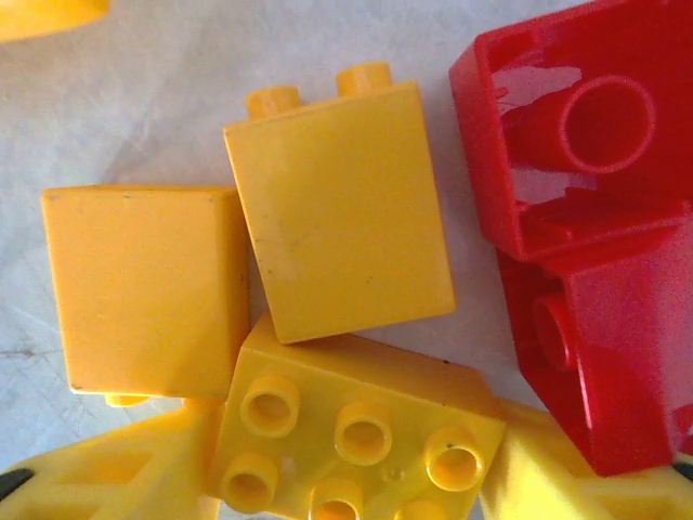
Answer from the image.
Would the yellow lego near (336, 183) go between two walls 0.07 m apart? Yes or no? Yes
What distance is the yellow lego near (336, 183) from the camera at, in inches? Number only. 2.7
